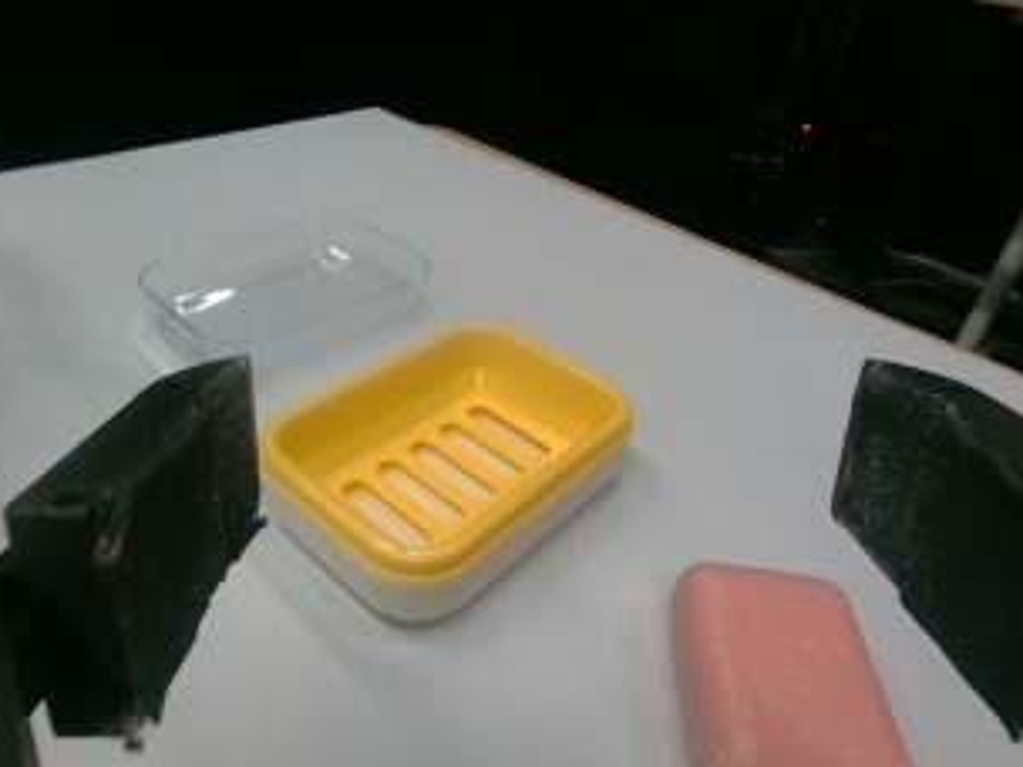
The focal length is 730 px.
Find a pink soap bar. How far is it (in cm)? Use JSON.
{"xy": [779, 684], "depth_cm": 19.8}
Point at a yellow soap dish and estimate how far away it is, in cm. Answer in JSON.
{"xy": [442, 459], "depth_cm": 29.5}
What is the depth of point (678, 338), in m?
0.402
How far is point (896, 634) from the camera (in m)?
0.252
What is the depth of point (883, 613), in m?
0.259
